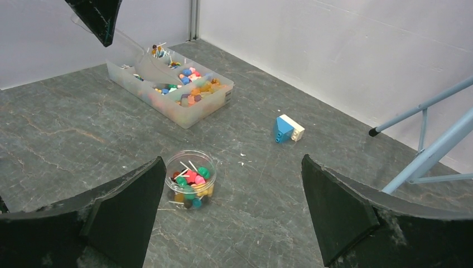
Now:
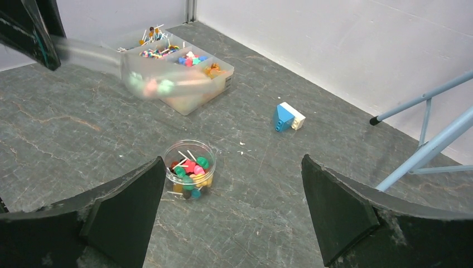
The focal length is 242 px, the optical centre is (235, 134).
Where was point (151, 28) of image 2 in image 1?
[154, 46]
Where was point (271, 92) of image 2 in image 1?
[271, 105]
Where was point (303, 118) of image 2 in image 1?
[302, 129]
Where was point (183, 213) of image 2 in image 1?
[184, 222]
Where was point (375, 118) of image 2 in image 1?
[374, 129]
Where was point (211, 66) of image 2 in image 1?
[212, 81]
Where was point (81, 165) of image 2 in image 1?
[86, 176]
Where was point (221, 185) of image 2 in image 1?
[222, 195]
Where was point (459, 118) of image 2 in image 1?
[453, 126]
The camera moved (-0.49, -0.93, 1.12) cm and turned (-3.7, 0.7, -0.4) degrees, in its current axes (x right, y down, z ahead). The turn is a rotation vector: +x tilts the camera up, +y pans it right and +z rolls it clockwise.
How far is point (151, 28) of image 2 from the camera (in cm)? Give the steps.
In image 1: (154, 46)
Lens distortion: small
Without the rotation = (154, 46) rotated by (3.7, -0.7, 0.4) degrees = (149, 27)
Disparity in x = 149 − 151 = -2 px, too small to triangulate
Estimated depth ≈ 66.4 cm
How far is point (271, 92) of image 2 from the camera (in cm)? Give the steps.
In image 1: (271, 105)
Lens distortion: small
Without the rotation = (271, 105) rotated by (3.7, -0.7, 0.4) degrees = (269, 89)
Disparity in y = 89 − 92 = -3 px, too small to triangulate
Estimated depth ≈ 63.7 cm
